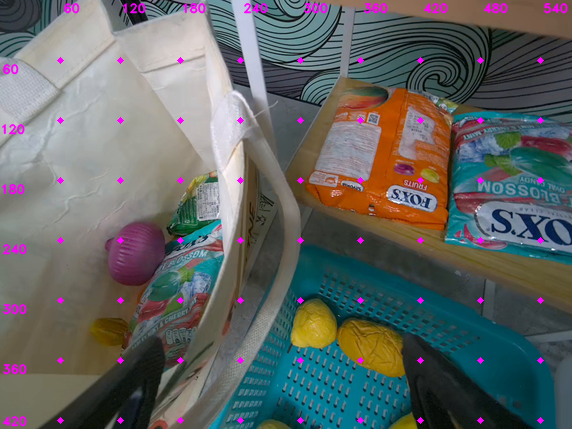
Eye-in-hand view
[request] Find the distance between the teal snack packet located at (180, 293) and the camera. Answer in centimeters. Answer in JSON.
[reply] {"result_cm": 24.2}
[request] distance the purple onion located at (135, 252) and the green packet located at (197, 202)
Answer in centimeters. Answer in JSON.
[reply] {"result_cm": 9.0}
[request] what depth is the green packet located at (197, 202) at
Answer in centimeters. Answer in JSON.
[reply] {"result_cm": 31.3}
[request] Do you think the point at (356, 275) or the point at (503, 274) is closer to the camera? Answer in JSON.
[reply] {"result": "point at (503, 274)"}
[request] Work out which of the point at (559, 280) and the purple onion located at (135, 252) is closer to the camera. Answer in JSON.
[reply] {"result": "point at (559, 280)"}
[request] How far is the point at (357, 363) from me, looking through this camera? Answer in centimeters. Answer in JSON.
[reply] {"result_cm": 29.2}
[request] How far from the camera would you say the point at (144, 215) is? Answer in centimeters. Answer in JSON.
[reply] {"result_cm": 31.4}
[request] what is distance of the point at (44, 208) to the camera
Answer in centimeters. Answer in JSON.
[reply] {"result_cm": 22.5}
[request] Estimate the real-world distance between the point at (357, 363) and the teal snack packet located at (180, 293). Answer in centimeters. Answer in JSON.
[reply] {"result_cm": 21.8}
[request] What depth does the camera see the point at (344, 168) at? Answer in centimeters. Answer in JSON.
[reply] {"result_cm": 23.9}
